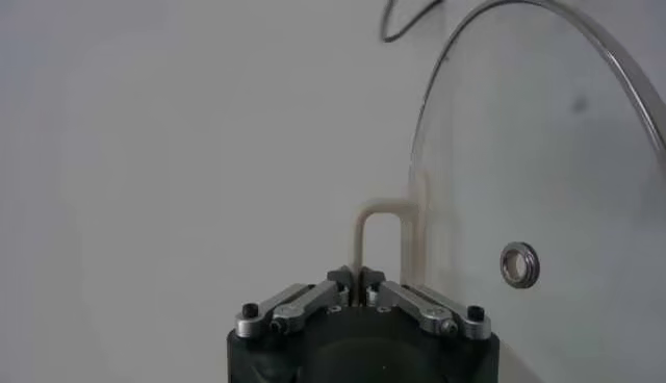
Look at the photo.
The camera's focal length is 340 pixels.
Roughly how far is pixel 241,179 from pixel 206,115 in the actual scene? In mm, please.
Roughly 108 mm.

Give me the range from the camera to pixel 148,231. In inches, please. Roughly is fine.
Roughly 20 in.

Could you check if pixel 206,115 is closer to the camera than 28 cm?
No.

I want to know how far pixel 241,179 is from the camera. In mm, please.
Roughly 513 mm.

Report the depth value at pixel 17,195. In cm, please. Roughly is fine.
Roughly 51 cm.

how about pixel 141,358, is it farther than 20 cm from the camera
Yes.

